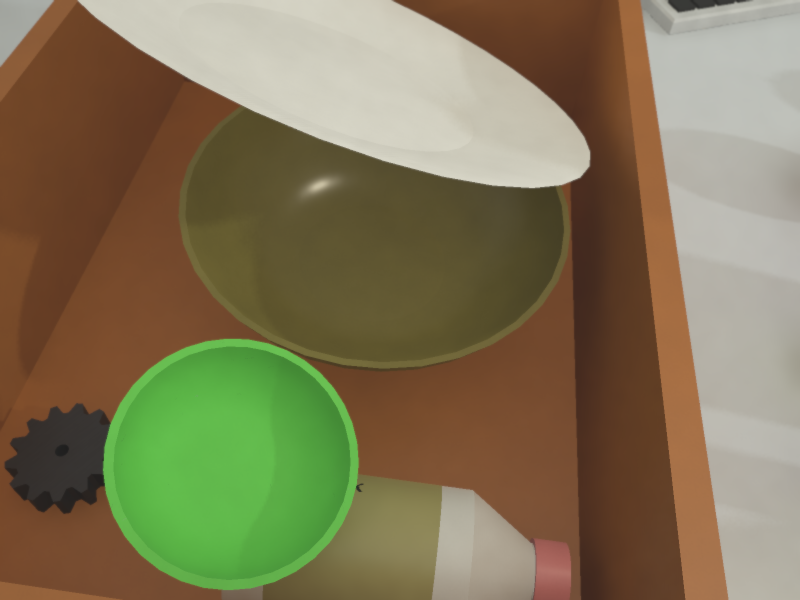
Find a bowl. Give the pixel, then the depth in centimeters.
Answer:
[230, 464], 26.4 centimeters

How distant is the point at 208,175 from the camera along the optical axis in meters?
0.355

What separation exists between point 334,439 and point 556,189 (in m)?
0.174

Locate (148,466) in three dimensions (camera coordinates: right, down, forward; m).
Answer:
(-0.088, 0.058, 0.251)

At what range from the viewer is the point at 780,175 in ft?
1.595

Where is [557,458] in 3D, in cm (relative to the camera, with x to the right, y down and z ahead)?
(7.6, 7.7, 34.8)

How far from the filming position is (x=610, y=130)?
1.202 ft

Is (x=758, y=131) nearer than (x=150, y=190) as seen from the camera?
No

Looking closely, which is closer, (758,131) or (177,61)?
(177,61)

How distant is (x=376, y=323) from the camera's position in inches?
14.19

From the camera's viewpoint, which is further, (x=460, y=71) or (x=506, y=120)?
(x=460, y=71)

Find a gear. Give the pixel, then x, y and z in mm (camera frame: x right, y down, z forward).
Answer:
(60, 459), at (-152, 72, 324)

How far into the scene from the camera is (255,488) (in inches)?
10.38

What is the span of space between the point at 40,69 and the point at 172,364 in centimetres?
18.4

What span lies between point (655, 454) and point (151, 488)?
6.70 inches

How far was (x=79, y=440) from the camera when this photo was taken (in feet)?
1.082

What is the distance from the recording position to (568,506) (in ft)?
1.094

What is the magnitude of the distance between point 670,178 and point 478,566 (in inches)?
12.66

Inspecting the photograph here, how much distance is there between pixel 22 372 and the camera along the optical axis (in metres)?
0.359
